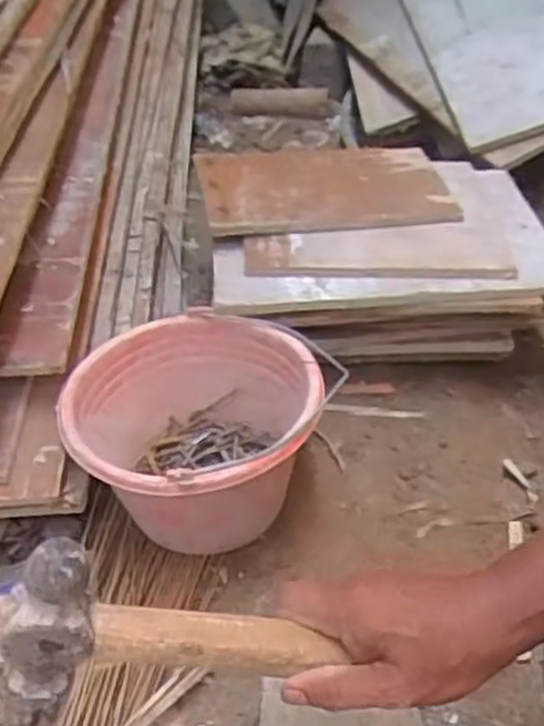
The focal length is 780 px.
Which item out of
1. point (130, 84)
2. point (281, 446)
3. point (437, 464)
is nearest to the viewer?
point (281, 446)

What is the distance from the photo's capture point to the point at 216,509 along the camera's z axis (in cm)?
73.4

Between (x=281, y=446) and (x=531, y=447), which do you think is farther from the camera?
(x=531, y=447)

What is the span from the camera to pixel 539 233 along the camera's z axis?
1004mm

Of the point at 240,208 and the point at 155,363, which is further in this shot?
the point at 240,208

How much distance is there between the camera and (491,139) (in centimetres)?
131.2

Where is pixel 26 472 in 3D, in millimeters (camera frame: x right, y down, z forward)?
(-231, 105, 759)

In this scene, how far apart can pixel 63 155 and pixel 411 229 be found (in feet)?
1.485

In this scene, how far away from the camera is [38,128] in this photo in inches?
37.44

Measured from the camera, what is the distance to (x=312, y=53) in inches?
69.79

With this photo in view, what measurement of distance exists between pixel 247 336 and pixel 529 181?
2.210ft

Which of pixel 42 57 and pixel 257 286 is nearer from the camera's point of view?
pixel 257 286

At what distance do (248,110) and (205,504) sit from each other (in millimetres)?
1286

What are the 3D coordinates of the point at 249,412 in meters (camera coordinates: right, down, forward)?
(-0.024, 0.058, 0.895)

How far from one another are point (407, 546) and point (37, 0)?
0.800m

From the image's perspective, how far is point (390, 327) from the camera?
0.943 metres

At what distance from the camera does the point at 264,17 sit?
85.54 inches

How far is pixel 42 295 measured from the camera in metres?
0.868

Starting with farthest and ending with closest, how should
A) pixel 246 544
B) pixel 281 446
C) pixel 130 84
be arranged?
pixel 130 84, pixel 246 544, pixel 281 446

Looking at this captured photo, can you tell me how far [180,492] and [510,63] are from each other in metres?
1.097

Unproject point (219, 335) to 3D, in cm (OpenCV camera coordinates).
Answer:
(-5.7, -3.0, 89.3)

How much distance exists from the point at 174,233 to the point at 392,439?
466 mm

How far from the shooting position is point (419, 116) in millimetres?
1442
